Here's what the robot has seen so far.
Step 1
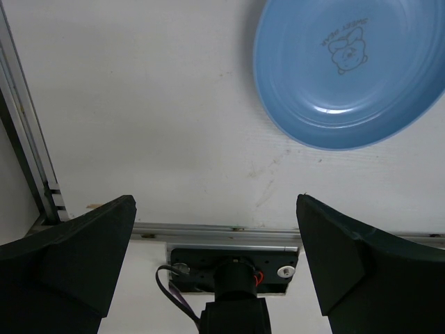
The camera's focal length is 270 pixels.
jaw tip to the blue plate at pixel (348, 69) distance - 21.6 centimeters.
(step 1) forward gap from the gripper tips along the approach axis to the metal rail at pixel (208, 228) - 10.2 centimeters.
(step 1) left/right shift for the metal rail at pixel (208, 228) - 1.6 centimeters left.
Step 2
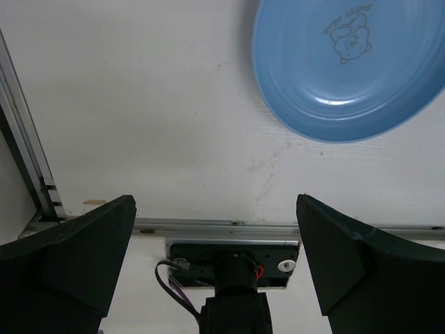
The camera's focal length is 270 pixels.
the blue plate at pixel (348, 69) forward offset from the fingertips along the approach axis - 16.5 centimeters.
